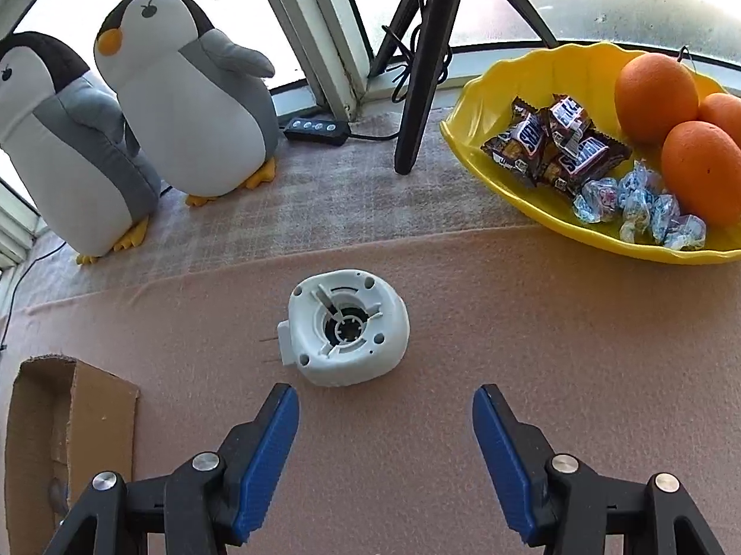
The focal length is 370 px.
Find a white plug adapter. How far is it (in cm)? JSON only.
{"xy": [347, 334], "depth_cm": 19.4}
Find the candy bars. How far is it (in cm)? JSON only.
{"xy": [554, 139], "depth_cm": 20.2}
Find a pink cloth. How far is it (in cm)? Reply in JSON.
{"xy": [501, 359], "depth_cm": 19.1}
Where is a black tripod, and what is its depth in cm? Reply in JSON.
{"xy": [431, 32], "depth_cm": 18.7}
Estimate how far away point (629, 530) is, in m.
0.057
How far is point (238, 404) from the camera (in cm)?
21.8
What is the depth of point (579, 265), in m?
0.201
